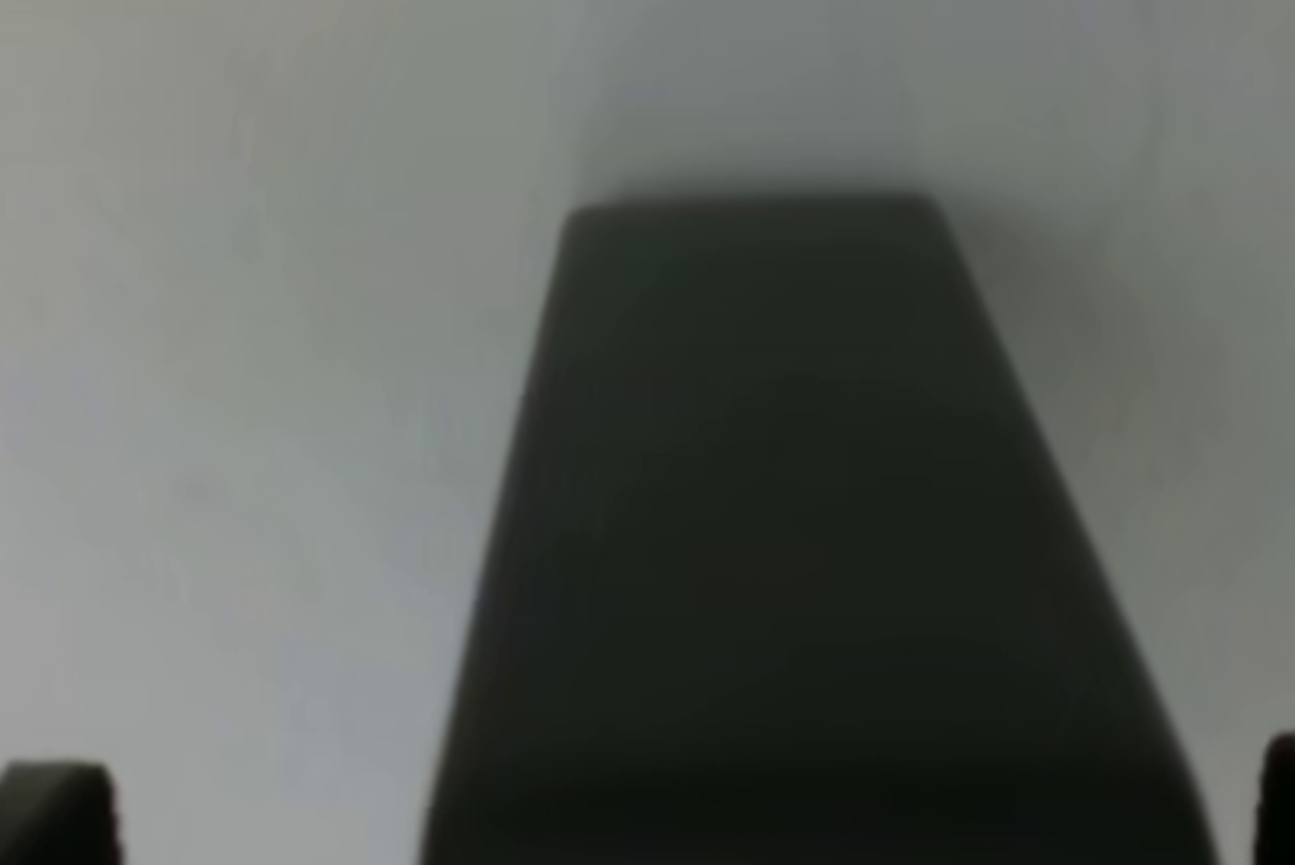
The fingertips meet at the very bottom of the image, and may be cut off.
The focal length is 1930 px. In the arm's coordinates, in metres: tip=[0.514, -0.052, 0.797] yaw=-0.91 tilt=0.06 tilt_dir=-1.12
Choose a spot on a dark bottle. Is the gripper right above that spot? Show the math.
Dark bottle: at (801, 638)
Going straight down, the gripper lands at: (632, 434)
Error right in the picture ≈ 0.003 m
Error up in the picture ≈ 0.027 m, ignoring height (the point only appears below the landing spot because of the viewpoint)
Picture right, in the arm's axes = (cos(yaw), sin(yaw)) = (cos(-0.91), sin(-0.91)) = (0.614, -0.790)
Picture up, in the arm's axes = (-sin(yaw), cos(yaw)) = (0.790, 0.614)
Move = error right * picture right + error up * picture up = 0.003 * (0.614, -0.790) + 0.027 * (0.790, 0.614) = (0.023, 0.014) m
Target = tip + move = (0.514, -0.052) + (0.023, 0.014) = (0.537, -0.038) m
Distance to move = sqrt(0.023^2 + 0.014^2) = 0.027 m
Lined up (within 0.02 m)? 0.027 >= 0.02, so no
